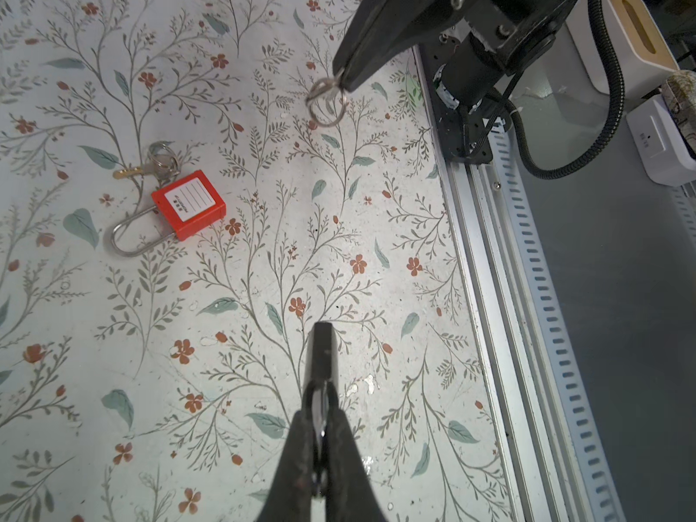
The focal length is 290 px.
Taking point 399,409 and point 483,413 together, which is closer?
point 399,409

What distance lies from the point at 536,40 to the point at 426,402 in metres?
0.342

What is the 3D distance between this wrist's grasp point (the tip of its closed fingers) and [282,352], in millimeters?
155

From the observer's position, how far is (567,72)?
0.551 metres

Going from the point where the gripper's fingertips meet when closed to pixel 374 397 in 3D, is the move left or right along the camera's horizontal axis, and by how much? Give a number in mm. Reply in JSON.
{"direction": "right", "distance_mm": 32}

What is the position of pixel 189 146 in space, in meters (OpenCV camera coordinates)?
(-0.150, -0.101, 0.261)

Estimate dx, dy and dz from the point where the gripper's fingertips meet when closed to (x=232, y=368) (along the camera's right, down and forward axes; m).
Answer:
(-0.081, 0.029, 0.129)

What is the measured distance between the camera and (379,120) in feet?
1.176

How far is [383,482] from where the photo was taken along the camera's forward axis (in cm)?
24.3

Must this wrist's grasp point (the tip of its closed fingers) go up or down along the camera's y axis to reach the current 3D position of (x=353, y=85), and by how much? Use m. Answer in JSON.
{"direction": "up", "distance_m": 0.124}

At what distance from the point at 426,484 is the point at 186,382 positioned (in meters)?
0.212

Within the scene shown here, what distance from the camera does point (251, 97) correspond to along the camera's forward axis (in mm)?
301

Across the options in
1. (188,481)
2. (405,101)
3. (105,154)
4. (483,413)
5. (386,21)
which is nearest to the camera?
(386,21)

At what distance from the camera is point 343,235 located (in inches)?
11.57

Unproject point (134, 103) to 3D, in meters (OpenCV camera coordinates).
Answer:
(-0.200, -0.138, 0.252)

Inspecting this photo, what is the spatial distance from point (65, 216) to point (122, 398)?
14.0 centimetres

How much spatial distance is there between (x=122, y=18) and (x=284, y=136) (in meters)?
0.195

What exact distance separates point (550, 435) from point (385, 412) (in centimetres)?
18.1

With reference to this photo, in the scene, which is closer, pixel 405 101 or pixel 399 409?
pixel 399 409

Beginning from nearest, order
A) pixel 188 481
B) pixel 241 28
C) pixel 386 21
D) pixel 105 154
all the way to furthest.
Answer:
pixel 386 21 < pixel 188 481 < pixel 105 154 < pixel 241 28

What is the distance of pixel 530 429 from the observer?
314 millimetres

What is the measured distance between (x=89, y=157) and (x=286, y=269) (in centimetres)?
18.9

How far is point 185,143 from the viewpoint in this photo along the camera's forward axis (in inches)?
10.24

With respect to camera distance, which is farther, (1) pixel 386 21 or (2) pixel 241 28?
(2) pixel 241 28

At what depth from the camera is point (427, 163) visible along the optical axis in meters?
0.367

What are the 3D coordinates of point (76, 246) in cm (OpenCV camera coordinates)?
(-21.0, -1.1, 20.5)

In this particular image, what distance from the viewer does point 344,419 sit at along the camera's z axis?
0.282ft
